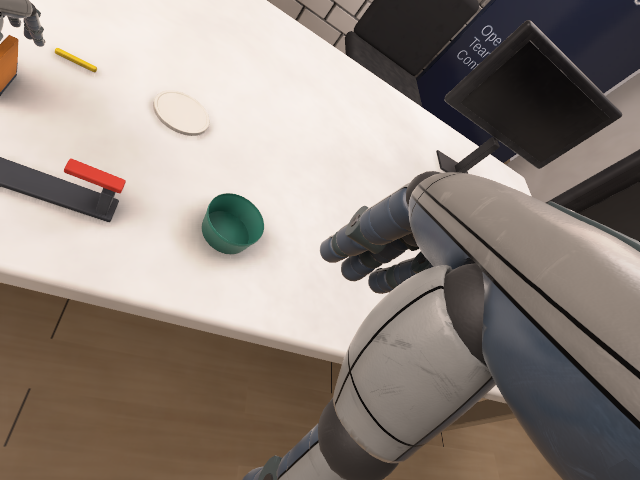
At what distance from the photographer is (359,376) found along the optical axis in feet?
0.289

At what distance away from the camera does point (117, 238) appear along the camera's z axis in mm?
608

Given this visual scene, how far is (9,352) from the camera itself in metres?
1.061

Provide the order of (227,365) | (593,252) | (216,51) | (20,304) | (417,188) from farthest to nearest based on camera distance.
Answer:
1. (227,365)
2. (20,304)
3. (216,51)
4. (417,188)
5. (593,252)

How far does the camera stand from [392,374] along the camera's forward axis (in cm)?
8.2

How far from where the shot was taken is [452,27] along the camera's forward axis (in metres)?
2.079

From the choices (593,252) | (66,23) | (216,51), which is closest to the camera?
(593,252)

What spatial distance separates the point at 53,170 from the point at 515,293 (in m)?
0.708

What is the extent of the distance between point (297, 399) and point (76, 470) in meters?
0.720

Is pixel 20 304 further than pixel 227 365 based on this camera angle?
No

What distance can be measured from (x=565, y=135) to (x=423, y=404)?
5.084ft

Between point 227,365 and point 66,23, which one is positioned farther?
point 227,365

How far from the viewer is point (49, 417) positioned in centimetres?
104.3

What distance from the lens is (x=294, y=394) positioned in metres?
1.483

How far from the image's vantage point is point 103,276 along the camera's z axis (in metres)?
0.569

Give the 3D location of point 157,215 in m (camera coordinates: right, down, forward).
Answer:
(-0.279, -0.042, 0.668)

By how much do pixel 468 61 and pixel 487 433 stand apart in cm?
222.3

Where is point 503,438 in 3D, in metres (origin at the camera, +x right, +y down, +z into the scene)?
(0.965, 1.044, 2.043)

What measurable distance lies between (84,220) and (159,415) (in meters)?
0.837

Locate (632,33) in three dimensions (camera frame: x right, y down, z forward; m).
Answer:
(1.907, -1.260, 2.370)

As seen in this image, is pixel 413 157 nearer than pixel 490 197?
No

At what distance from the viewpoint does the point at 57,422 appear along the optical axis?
104.7 cm

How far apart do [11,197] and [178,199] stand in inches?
9.41
